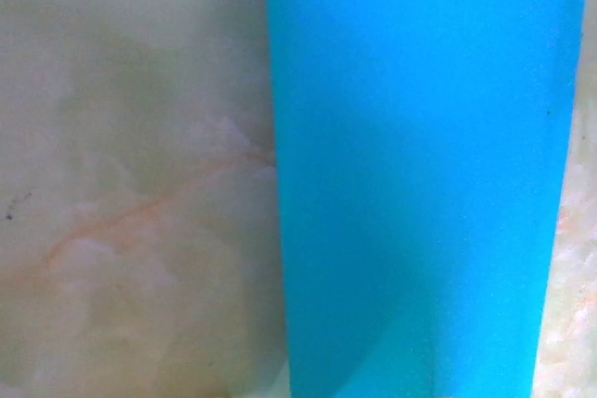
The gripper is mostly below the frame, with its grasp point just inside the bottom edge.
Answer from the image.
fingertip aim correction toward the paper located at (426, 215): Right: 0.9 in / up: 1.2 in
